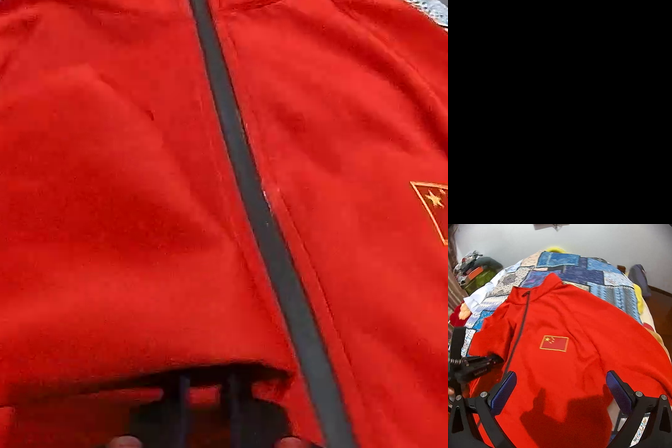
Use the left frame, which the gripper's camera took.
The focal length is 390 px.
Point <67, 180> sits 0.14m from the camera.
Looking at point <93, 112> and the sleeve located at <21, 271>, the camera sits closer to the sleeve located at <21, 271>.
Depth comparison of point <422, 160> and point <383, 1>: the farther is point <383, 1>.
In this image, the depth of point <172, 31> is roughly 0.20m.
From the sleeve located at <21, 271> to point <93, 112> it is 0.07m.
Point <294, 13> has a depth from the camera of 0.21m.
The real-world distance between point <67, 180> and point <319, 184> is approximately 0.11m.
